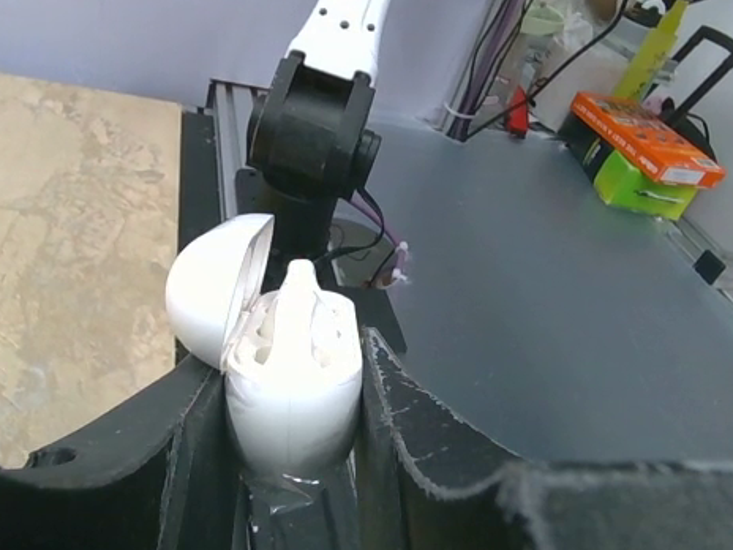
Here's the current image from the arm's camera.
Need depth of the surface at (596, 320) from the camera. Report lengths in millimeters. Looks like 558 mm.
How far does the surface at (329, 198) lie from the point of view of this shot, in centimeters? 44.0 cm or so.
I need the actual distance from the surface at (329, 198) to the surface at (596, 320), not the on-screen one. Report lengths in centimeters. About 27.5 cm, straight-line.
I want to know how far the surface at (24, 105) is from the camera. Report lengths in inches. About 21.7 in.
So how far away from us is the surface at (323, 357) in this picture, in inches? It's 4.3 in away.
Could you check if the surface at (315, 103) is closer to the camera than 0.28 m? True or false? False
